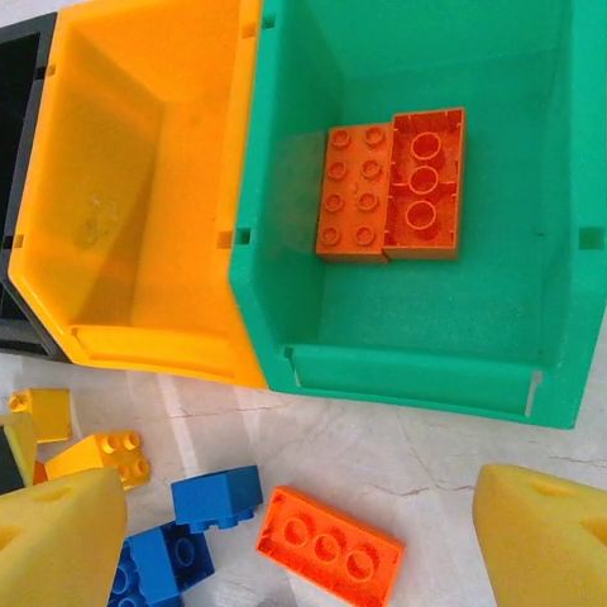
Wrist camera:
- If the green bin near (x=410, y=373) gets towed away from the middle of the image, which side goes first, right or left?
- Right
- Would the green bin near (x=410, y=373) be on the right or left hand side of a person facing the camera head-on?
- Left
